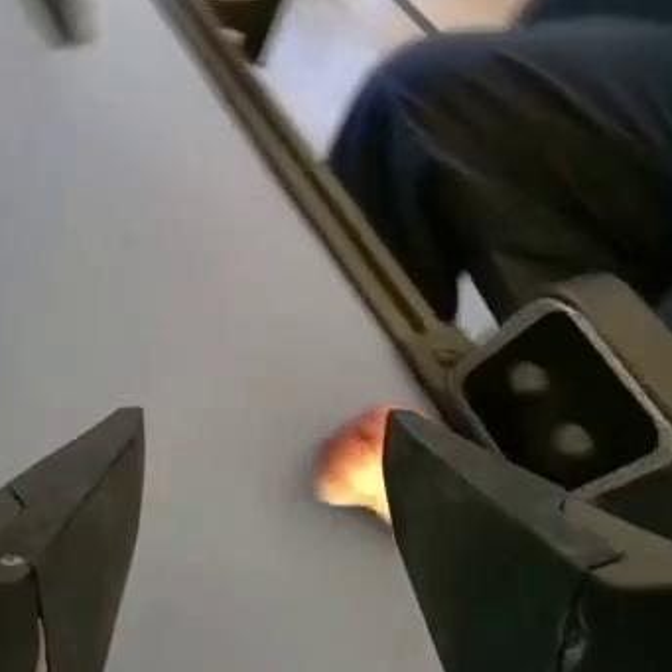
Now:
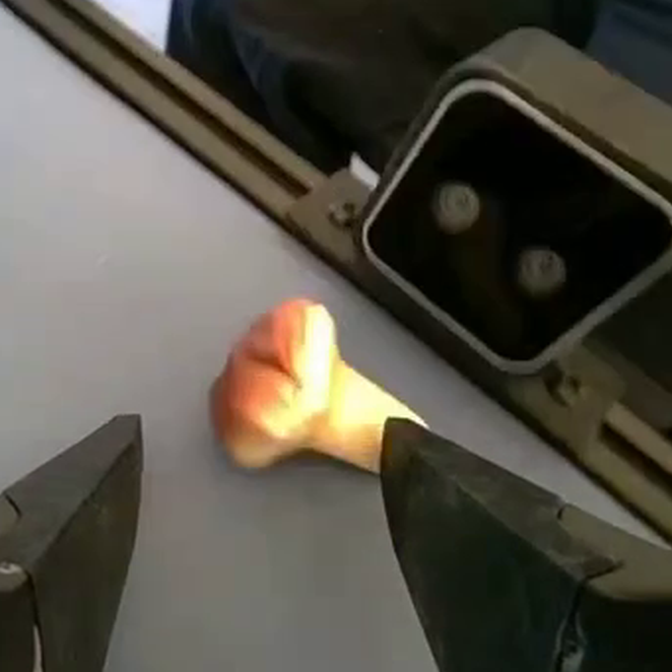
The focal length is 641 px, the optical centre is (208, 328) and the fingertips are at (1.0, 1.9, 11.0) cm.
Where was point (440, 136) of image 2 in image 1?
[530, 332]
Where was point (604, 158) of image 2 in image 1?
[632, 381]
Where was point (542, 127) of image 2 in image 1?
[597, 350]
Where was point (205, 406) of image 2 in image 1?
[309, 457]
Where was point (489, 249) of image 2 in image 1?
[546, 416]
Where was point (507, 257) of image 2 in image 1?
[555, 424]
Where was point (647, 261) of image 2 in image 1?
[644, 453]
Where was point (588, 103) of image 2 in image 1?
[635, 344]
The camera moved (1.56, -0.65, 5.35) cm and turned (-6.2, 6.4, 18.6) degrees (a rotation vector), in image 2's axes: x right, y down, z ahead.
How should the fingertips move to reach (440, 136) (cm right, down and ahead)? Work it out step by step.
Match in image 1: (530, 332)
Lens distortion: small
Corrected for the turn = (530, 332) rotated by (6.2, -6.4, -18.6) degrees = (424, 176)
Shift in y = 176 − 136 = 40 px
Pixels from centre = 176 − 328 = -152 px
Depth = (focal length × move down − pixels from centre × move ahead) / shift = (641 × (-0.65) − (-152) × 5.35) / 40 = (-416.65 − (-813.2)) / 40 = 396.55 / 40 = 9.9 cm
Right of the camera = (x − centre x) × depth / focal length = (440 − 208) × 9.9 / 641 = 3.6 cm
Down from the camera = (y − centre y) × depth / focal length = (136 − 328) × 9.9 / 641 = -3.0 cm
Offset = (right, down, depth) − fingertips = (3.6, -3.0, 9.9) − (1.0, 1.9, 11.0) = (2.6, -4.9, -1.1) cm
Would the fingertips close on that exact spot? no
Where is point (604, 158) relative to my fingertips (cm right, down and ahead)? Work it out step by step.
Match in image 1: (632, 381)
Lens distortion: small
Corrected for the turn = (632, 381) rotated by (6.2, -6.4, -18.6) degrees = (524, 192)
Shift in x = 524 − 604 = -80 px
Pixels from centre = 524 − 208 = 316 px
Depth = (focal length × move right − pixels from centre × move ahead) / shift = (641 × 1.56 − 316 × 5.35) / (-80) = (999.96 − 1690.6) / (-80) = -690.64 / (-80) = 8.6 cm
Right of the camera = (x − centre x) × depth / focal length = (604 − 208) × 8.6 / 641 = 5.3 cm
Down from the camera = (y − centre y) × depth / focal length = (158 − 328) × 8.6 / 641 = -2.3 cm
Offset = (right, down, depth) − fingertips = (5.3, -2.3, 8.6) − (1.0, 1.9, 11.0) = (4.3, -4.2, -2.4) cm
Would the fingertips close on that exact spot? no
